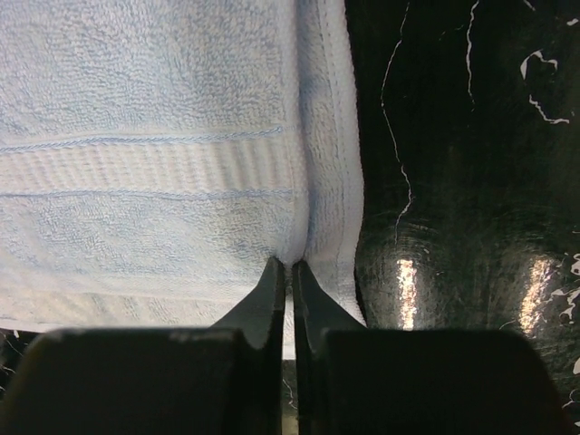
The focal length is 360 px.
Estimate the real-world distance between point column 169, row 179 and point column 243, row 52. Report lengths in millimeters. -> 57mm
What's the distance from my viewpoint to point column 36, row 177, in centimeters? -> 15cm
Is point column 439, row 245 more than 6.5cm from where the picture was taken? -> yes
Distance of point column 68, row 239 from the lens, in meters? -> 0.17m
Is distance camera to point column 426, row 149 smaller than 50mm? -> no
